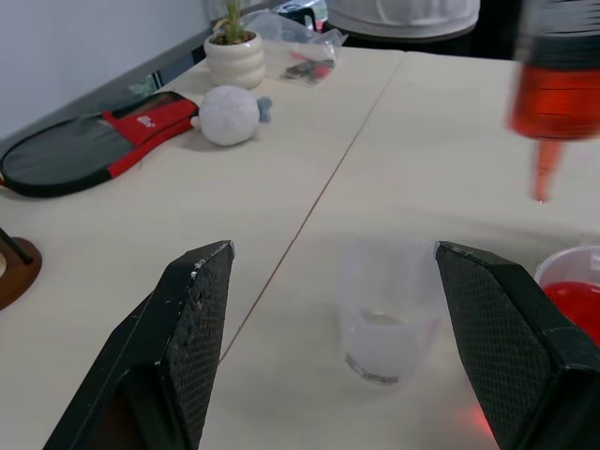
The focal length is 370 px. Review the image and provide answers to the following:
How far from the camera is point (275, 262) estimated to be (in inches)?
13.53

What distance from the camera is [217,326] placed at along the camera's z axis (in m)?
0.085

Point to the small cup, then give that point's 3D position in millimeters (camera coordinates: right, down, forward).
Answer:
(386, 310), at (69, 66, 298)

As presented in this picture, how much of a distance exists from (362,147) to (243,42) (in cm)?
27.9

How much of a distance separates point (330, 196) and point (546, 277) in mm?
233

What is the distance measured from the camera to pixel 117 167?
0.459 metres

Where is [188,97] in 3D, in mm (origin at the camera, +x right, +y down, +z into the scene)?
(-185, -218, 611)

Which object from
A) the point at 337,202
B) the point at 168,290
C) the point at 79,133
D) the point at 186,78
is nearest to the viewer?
the point at 168,290

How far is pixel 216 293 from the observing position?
0.086m

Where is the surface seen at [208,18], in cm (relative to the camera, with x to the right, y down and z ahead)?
(-24.5, -55.8, 97.3)

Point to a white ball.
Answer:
(227, 114)

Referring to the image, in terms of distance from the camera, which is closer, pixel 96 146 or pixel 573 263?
pixel 573 263

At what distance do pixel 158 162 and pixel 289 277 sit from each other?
0.865ft

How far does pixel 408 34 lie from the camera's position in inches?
33.23

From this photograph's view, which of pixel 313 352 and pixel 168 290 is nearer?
pixel 168 290

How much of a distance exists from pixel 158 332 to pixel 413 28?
951 millimetres

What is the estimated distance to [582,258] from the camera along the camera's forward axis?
0.688 ft

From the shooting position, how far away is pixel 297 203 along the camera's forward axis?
1.321 feet

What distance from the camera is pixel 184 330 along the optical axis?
6.5cm
